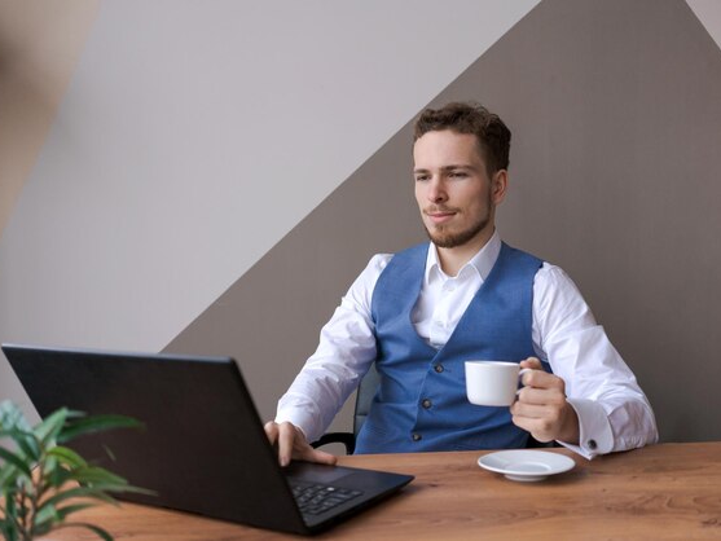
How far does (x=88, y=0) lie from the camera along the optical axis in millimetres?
2230

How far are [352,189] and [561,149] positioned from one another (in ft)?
2.08

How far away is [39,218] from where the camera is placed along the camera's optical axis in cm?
225

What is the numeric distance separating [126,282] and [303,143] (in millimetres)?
686

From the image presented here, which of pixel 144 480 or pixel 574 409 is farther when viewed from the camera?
pixel 574 409

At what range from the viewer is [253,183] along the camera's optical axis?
7.44 ft

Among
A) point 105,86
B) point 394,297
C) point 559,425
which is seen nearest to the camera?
point 559,425

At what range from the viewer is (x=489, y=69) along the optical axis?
7.36ft

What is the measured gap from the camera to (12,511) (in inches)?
22.6

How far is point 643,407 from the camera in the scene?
56.1 inches

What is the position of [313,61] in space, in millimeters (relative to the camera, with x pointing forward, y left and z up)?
(2252, 140, 629)

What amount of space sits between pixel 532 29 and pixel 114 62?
1257 mm

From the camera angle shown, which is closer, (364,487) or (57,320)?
(364,487)

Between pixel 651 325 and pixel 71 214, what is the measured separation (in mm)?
1777

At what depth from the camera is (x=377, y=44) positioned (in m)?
2.25

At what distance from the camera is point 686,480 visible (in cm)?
116

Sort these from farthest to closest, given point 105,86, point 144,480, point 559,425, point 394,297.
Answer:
point 105,86 > point 394,297 > point 559,425 > point 144,480

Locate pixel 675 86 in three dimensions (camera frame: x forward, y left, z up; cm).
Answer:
(226, -94, 55)

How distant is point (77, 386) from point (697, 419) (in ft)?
6.43

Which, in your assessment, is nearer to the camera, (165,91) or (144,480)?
(144,480)

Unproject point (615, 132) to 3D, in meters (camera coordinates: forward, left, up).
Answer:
(2.26, -0.76, 0.41)

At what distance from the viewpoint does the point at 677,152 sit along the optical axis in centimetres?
226

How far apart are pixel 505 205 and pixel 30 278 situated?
1.45 m
